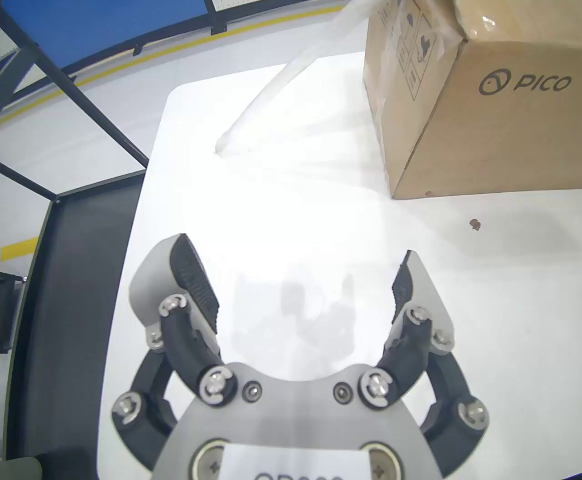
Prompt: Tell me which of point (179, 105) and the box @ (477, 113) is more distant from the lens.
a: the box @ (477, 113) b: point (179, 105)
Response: b

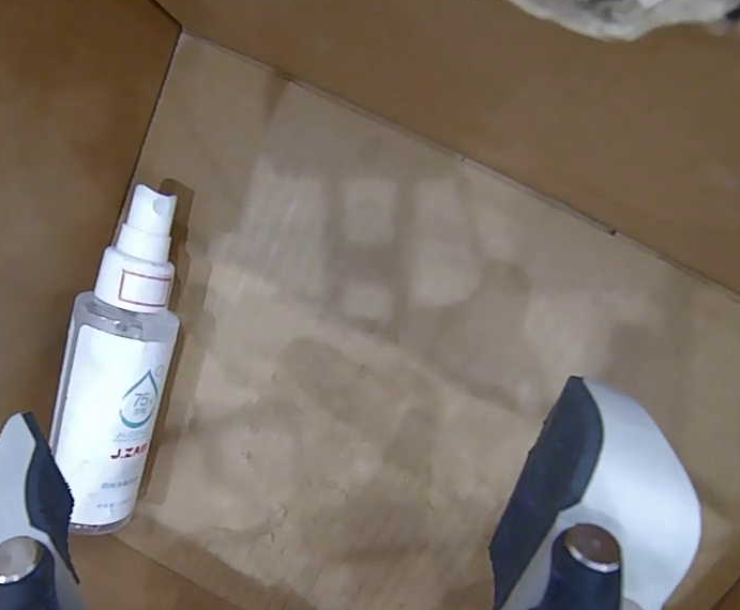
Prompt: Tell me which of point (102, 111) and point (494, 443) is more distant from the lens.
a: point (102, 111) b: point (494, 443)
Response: b

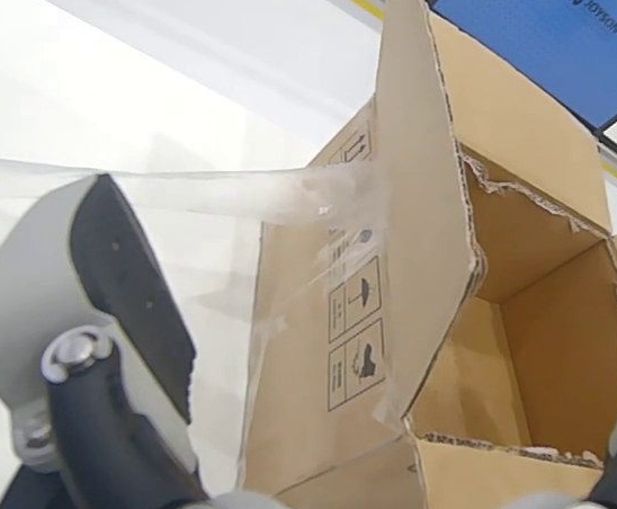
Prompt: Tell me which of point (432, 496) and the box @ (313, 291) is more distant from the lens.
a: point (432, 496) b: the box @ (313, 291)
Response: b

